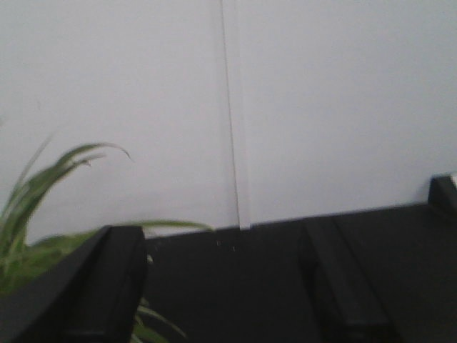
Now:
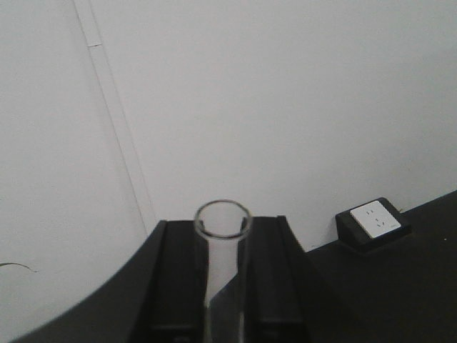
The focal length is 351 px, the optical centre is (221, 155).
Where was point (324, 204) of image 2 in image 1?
[422, 162]
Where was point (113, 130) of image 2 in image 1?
[221, 40]
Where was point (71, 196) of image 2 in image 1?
[171, 101]
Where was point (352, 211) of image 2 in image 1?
[452, 175]
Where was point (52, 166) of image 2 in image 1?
[159, 67]
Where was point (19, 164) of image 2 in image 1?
[130, 60]
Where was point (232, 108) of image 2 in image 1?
[347, 37]
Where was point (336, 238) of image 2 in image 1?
[425, 201]
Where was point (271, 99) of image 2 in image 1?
[394, 34]
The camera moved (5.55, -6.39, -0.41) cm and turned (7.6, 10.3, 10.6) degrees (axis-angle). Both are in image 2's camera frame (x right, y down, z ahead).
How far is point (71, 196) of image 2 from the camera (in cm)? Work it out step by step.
Same point in image 1: (171, 101)
Lens distortion: small
Without the rotation = (171, 101) rotated by (-7.6, -10.3, -10.6) degrees = (100, 163)
Shift in y = 163 - 196 = -33 px
Pixels from centre = 163 - 155 = 8 px
Depth = (focal length * move down - pixels from centre * move ahead) / shift = (351 * (-6.39) - 8 * (-0.41)) / (-33) = (-2242.89 - (-3.28)) / (-33) = -2239.61 / (-33) = 67.9 cm
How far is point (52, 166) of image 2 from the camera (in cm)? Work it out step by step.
Same point in image 1: (159, 67)
Lens distortion: small
Without the rotation = (159, 67) rotated by (-7.6, -10.3, -10.6) degrees = (82, 131)
Shift in y = 131 - 166 = -35 px
Pixels from centre = 131 - 155 = -24 px
Depth = (focal length * move down - pixels from centre * move ahead) / shift = (351 * (-6.39) - (-24) * (-0.41)) / (-35) = (-2242.89 - 9.84) / (-35) = -2252.73 / (-35) = 64.4 cm
